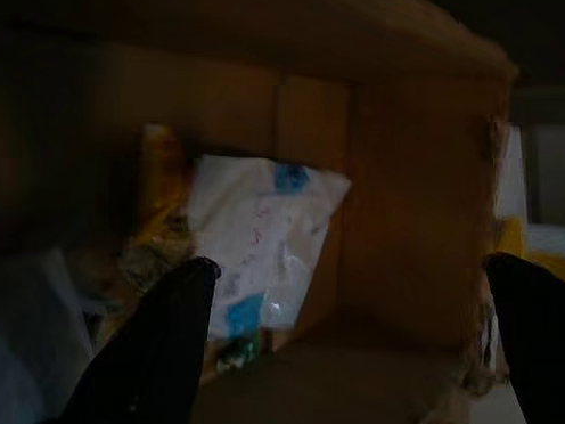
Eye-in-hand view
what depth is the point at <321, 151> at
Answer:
44.9 centimetres.
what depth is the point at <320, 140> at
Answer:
44.6 centimetres.
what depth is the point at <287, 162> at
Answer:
41.3 centimetres.
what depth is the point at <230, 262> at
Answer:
33.4 centimetres.
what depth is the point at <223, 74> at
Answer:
34.4 centimetres.
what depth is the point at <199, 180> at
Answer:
29.0 centimetres.
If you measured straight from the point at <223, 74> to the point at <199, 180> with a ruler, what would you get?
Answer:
9.8 centimetres.
